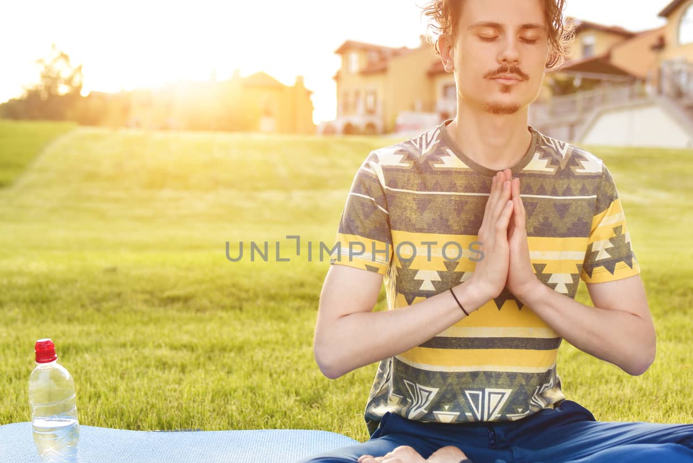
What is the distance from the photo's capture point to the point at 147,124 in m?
49.3

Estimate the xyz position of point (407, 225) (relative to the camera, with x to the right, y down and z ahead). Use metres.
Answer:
(0.19, -0.02, 2.25)

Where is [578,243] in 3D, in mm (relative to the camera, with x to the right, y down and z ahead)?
(729, 37, 2282)

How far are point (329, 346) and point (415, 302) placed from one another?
285mm

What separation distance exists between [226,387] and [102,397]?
639mm

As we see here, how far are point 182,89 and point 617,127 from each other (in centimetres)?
2674

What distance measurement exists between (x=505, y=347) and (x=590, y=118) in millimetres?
27675

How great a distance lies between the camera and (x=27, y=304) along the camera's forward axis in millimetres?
6148

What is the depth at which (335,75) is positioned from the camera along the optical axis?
4295 cm

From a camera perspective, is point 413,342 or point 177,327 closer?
point 413,342

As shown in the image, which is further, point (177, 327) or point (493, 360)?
point (177, 327)

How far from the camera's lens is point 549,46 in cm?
242

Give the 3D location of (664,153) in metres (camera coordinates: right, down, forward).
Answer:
(8.93, -2.18, 20.46)

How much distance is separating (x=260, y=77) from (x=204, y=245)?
3650 centimetres

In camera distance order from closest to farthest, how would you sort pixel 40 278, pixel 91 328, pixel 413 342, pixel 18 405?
pixel 413 342 → pixel 18 405 → pixel 91 328 → pixel 40 278

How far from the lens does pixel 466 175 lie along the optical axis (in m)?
2.29

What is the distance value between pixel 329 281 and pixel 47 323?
405 centimetres

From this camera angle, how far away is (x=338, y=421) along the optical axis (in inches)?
137

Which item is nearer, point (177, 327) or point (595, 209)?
point (595, 209)

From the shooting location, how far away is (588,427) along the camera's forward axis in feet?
7.52

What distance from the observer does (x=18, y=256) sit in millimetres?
8718

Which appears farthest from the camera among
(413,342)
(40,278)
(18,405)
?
(40,278)

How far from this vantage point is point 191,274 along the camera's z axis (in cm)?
739
